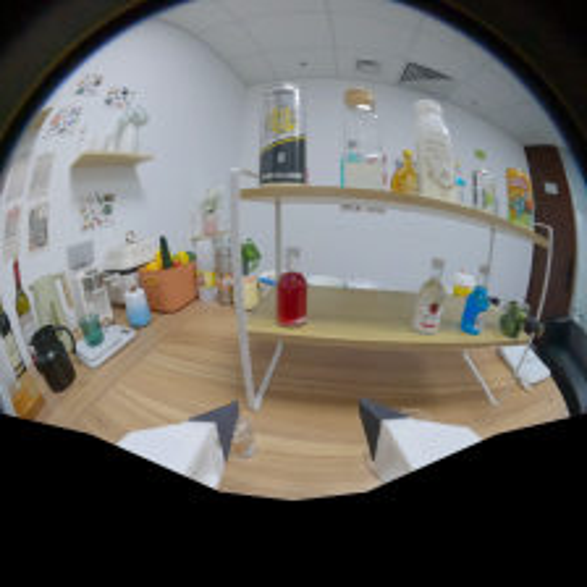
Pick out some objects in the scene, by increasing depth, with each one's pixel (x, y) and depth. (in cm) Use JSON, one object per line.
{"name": "white bottle", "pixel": [433, 142], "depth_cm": 18.1}
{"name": "clear glass bottle", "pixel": [362, 129], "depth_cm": 19.7}
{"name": "black beverage can", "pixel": [284, 145], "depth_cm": 21.1}
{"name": "small glass jar", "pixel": [245, 436], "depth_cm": 23.8}
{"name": "blue liquid bottle", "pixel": [475, 307], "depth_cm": 24.3}
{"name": "clear glass bottle", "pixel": [431, 300], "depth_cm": 24.8}
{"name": "red liquid bottle", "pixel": [292, 289], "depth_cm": 27.4}
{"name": "clear glass bottle", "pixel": [404, 179], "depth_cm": 30.1}
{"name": "two-tier wooden shelf rack", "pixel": [381, 321], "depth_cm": 30.6}
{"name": "blue white bottle", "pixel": [137, 313], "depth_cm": 56.9}
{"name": "orange basket", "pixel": [174, 289], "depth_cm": 66.6}
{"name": "white bottle", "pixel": [205, 260], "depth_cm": 73.5}

